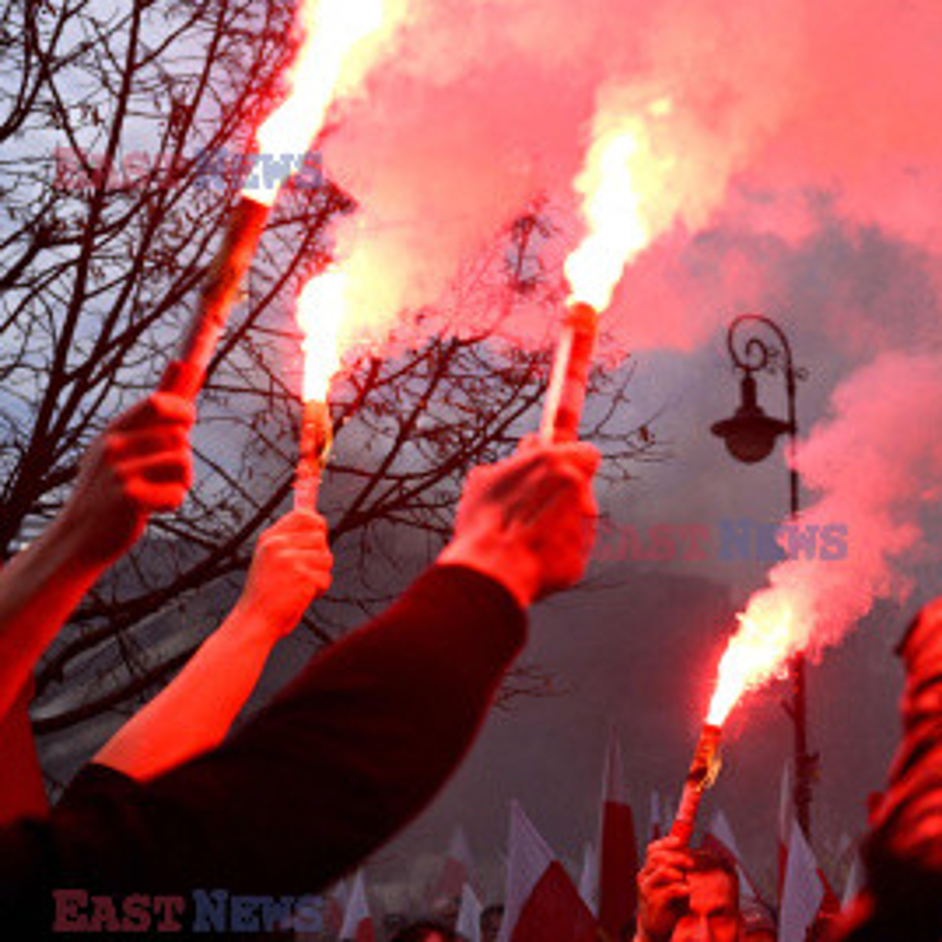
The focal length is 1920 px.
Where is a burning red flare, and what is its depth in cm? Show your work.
Position in the image: (597, 260)
Endpoints: (555, 439), (632, 120)
Apparent size = √((632 - 555)² + (439 - 120)²) = 328 px
Actual size ≈ 32.1 cm
Distance = focal length × actual size / apparent size = 1920 × 32.1 / 328 = 187.9 cm
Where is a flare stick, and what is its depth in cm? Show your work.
Position in the image: (218, 299)
Endpoints: (176, 393), (257, 201)
Apparent size = √((257 - 176)² + (393 - 201)²) = 208 px
Actual size ≈ 17.5 cm
Distance = focal length × actual size / apparent size = 1920 × 17.5 / 208 = 161.5 cm
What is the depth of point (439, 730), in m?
1.26
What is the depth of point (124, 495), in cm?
147.0
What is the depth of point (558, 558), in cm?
140.0
